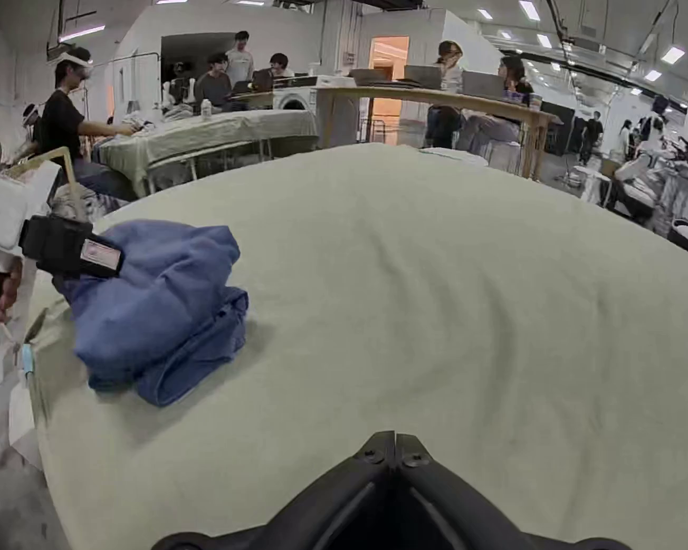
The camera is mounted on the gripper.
<question>In terms of depth, which comes first from the camera: the spot at pixel (276, 270) or the spot at pixel (517, 127)?</question>
<answer>The spot at pixel (276, 270)</answer>
<question>Judging by depth only, is the spot at pixel (297, 127) nearer to the viewer than the spot at pixel (162, 205)? Yes or no?</question>
<answer>No</answer>
<question>How far into the scene is the spot at pixel (455, 194), counting from the camera? Roughly is fine.</question>
<answer>591 millimeters</answer>
<question>The spot at pixel (455, 194) from the spot at pixel (469, 327), distance? Roughly is fine.</question>
<answer>420 millimeters</answer>
<question>Tell me by how much the spot at pixel (513, 132) is farther from the camera than the spot at pixel (469, 327). Roughly is fine.</question>
<answer>1848 millimeters</answer>
